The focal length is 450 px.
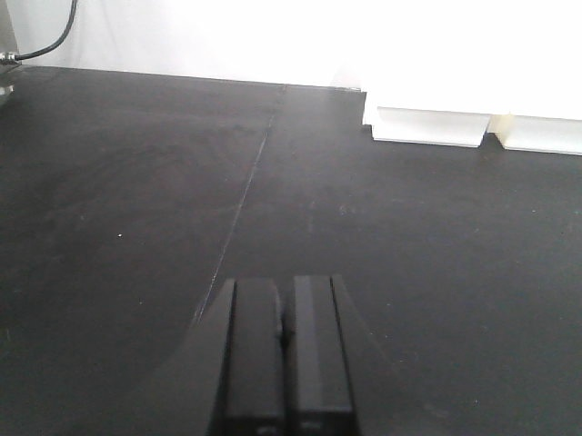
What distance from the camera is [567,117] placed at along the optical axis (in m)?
0.503

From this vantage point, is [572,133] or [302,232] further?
[572,133]

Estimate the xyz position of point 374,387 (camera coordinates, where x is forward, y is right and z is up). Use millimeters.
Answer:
(72, 15, -30)

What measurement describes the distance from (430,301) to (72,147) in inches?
16.79

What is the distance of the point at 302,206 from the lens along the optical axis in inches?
17.18

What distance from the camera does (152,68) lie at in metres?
0.777

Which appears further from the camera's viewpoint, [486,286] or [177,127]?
[177,127]

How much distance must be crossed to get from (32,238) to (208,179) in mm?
173

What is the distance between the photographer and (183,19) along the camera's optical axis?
0.729 metres

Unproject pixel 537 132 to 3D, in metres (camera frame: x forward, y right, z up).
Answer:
(0.529, 0.304, 0.078)

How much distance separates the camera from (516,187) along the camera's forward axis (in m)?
0.478

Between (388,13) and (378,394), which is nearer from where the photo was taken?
(378,394)

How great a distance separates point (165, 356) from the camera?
0.930 ft

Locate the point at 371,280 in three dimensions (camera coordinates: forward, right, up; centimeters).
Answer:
(35.0, 7.2, -6.4)

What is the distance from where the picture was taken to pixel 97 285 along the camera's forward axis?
33.5cm

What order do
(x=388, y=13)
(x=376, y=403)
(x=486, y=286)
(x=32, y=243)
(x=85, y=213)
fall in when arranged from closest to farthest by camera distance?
(x=376, y=403) → (x=486, y=286) → (x=32, y=243) → (x=85, y=213) → (x=388, y=13)

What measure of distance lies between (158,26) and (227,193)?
42.6 cm

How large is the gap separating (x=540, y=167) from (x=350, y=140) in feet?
0.724

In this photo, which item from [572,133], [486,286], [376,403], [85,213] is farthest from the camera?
[572,133]

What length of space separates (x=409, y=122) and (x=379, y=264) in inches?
9.60

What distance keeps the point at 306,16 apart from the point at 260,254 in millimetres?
474

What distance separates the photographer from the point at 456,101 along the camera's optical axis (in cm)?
51.4

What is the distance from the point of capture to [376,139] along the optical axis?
22.48 inches
